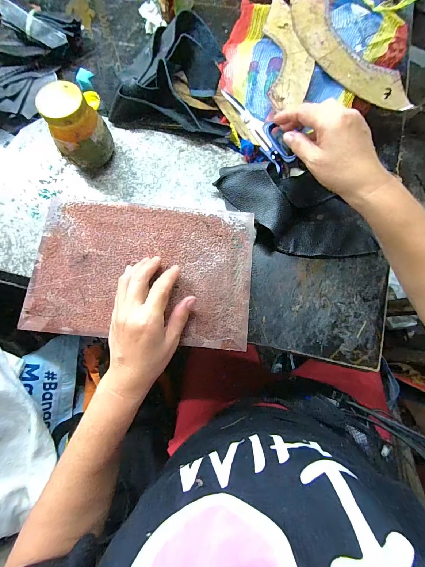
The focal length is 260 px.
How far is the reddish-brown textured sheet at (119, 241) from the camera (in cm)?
33.3
